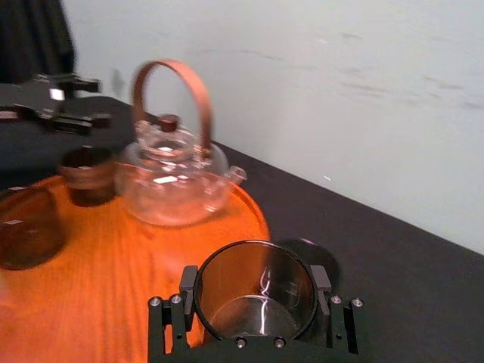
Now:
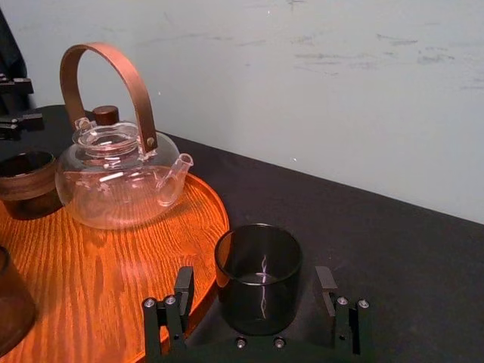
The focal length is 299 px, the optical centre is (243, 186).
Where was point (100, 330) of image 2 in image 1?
hidden
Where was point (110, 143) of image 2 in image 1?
[170, 150]
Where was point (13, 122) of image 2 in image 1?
[88, 120]
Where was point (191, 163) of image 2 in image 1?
[244, 177]
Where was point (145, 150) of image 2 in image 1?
[200, 159]
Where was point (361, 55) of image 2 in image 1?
[406, 93]
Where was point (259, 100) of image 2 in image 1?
[302, 119]
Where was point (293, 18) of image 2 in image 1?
[346, 50]
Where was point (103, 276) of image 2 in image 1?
[153, 267]
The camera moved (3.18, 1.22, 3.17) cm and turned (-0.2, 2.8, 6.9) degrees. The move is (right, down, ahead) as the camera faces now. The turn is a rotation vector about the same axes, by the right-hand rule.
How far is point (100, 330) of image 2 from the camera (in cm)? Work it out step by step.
In image 1: hidden, so can't triangulate
Estimated depth ≈ 22.9 cm
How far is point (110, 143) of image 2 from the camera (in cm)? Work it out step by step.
In image 1: (170, 150)
Lens distortion: small
Without the rotation = (170, 150) rotated by (0.2, -2.8, -6.9) degrees = (150, 158)
Parallax in x = 150 − 110 = 40 px
Pixels from centre = 150 − 243 = -93 px
Depth = (focal length × move right − pixels from centre × move ahead) ÷ parallax = (299 × 3.18 − (-93) × 3.17) ÷ 40 = (950.82 − (-294.81)) ÷ 40 = 1245.63 ÷ 40 = 31.1 cm
